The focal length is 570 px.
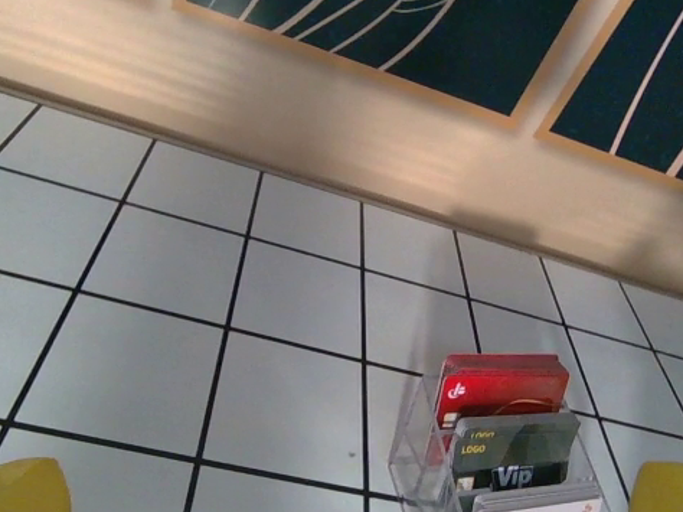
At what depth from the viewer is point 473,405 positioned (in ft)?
1.057

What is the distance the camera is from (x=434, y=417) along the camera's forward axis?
12.30 inches

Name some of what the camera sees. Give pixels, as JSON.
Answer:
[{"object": "clear card stand", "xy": [502, 509]}]

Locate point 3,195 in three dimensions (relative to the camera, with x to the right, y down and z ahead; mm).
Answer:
(-241, -43, 405)

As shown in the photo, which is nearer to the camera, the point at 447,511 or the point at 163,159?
the point at 447,511

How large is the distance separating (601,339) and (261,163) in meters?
0.368

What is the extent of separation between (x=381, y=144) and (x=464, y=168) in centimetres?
8.9

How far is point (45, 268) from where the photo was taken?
1.215ft

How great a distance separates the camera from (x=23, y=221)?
0.395 m

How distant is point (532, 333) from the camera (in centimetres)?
49.6

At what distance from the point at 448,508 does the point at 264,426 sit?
4.60 inches

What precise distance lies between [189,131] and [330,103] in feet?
0.457

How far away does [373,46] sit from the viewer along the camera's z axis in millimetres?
507

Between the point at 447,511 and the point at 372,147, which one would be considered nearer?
the point at 447,511

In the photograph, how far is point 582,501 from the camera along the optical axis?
311mm

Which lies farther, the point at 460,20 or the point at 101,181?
the point at 460,20

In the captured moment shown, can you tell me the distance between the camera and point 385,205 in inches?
23.54

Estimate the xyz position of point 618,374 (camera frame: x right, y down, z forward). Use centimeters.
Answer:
(24.5, 10.4, 49.6)
